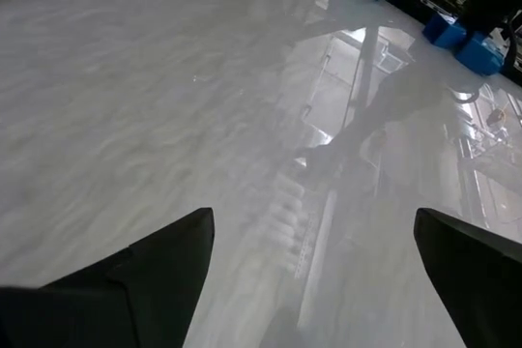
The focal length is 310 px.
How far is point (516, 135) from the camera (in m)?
0.368
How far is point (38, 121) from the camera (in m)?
0.139
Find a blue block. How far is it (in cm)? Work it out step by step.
Pixel: (479, 56)
Edges: (467, 43), (497, 72)
Size in the image = √((497 − 467)² + (72 − 43)²) = 42 px
True size ≈ 5.9 cm
Distance = focal length × true size / size in the image = 310 × 5.9 / 42 = 43.5 cm
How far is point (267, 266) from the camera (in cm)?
14.1
